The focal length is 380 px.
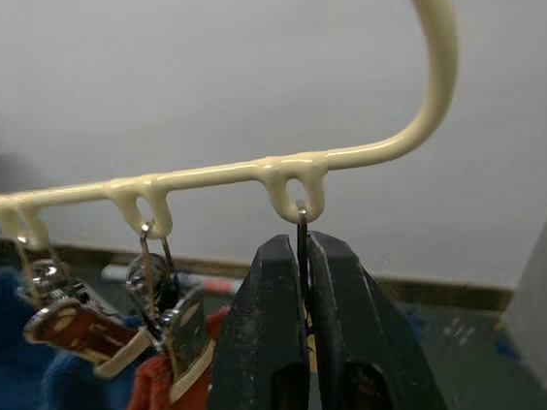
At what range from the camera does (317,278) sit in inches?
3.25

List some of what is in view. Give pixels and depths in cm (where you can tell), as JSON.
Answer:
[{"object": "end clip", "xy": [301, 221], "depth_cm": 9.9}, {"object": "clip hanger", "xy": [209, 173]}]

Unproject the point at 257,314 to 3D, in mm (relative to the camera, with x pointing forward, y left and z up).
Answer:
(69, 3, -20)

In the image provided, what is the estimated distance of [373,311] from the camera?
0.069m

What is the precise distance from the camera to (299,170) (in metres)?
0.096

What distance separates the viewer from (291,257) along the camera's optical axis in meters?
0.084

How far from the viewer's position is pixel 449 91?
0.079 metres

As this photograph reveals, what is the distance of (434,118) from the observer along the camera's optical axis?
3.35 inches

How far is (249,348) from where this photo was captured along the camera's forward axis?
63 mm

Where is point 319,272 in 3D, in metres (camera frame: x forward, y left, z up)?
(0.082, -0.010, -0.015)

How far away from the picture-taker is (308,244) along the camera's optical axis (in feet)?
0.306
